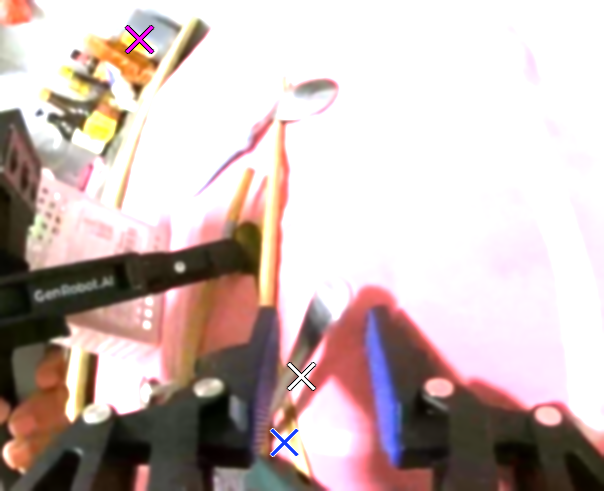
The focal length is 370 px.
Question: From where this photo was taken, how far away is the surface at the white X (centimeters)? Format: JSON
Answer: {"answer_cm": 11.7}

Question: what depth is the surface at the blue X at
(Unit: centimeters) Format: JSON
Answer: {"answer_cm": 11.3}

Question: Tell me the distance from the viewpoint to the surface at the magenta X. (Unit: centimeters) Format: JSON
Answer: {"answer_cm": 69.7}

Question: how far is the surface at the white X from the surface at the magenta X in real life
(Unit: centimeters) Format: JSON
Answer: {"answer_cm": 85.5}

